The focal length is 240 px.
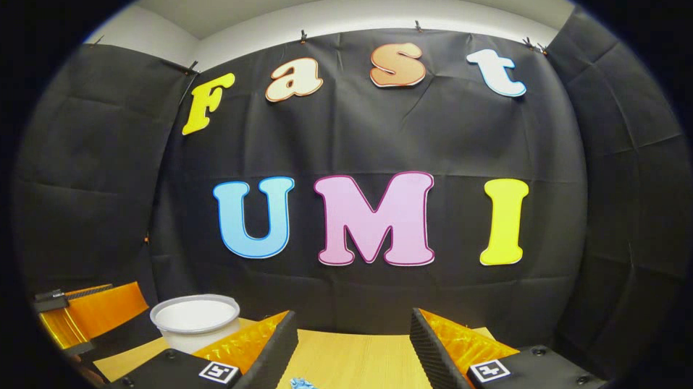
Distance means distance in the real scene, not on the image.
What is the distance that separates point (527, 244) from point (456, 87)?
60.9 cm

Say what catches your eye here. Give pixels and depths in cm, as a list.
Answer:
- trash (308,386): 32.9 cm

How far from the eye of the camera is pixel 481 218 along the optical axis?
564mm

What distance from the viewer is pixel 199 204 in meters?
0.731

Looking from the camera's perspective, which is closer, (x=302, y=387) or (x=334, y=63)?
(x=302, y=387)

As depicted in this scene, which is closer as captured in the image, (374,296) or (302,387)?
(302,387)

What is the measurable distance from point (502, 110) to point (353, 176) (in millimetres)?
561

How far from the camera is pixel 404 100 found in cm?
66.1

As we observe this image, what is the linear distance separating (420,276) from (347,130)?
0.526 meters

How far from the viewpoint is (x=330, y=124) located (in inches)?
27.31

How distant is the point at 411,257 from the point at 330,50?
0.906 metres

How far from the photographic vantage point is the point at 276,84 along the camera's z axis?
2.555 feet

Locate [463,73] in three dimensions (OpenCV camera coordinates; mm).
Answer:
(406, -501, 638)

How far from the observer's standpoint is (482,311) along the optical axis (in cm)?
52.7

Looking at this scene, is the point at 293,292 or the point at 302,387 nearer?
the point at 302,387

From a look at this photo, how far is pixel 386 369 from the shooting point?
1.309 feet

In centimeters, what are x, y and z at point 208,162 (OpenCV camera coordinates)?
(-50.7, -14.7, 74.3)

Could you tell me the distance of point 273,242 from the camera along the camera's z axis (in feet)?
2.213
